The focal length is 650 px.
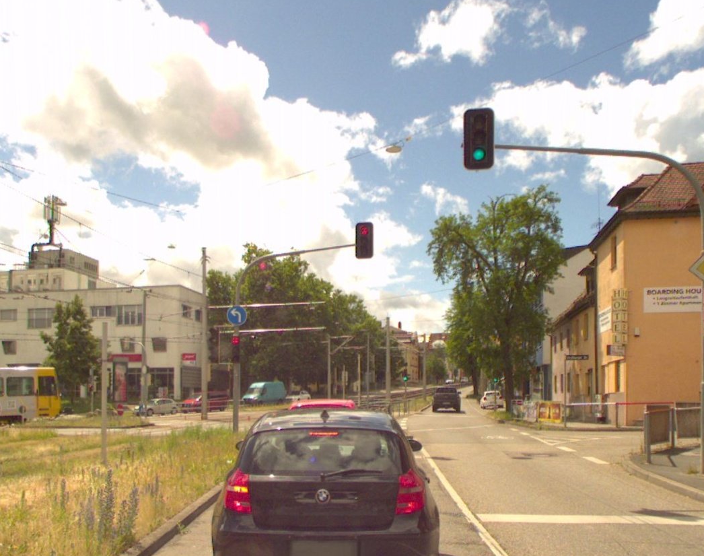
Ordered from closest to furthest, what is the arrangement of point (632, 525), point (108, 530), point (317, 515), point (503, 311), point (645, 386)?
point (317, 515) < point (108, 530) < point (632, 525) < point (645, 386) < point (503, 311)

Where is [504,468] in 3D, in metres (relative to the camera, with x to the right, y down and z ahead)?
(3.05, 3.85, 13.23)

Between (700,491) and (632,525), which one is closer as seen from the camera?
(632,525)

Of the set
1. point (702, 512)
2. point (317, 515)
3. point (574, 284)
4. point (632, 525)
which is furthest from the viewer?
point (574, 284)

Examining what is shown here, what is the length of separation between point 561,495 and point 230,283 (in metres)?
70.5

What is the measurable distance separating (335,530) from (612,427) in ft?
78.2

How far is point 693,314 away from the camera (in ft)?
89.7

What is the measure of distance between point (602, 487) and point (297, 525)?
7.82 meters

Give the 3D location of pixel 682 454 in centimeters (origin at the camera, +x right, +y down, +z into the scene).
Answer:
(716, 387, 1462)

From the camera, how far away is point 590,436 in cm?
2245

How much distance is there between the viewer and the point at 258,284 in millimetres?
74641

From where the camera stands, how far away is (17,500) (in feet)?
24.6

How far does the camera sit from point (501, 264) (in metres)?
39.0

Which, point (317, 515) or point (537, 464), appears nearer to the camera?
point (317, 515)

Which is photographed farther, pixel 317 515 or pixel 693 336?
pixel 693 336

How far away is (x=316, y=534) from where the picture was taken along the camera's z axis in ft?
13.6

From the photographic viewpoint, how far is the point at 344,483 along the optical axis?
4219mm

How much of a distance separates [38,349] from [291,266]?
99.1 feet

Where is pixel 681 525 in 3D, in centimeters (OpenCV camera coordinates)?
(373, 281, 748)

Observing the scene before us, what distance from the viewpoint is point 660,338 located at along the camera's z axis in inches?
1075

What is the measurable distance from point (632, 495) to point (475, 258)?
103 feet

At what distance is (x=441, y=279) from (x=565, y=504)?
3098 centimetres

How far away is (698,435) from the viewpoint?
55.5 ft
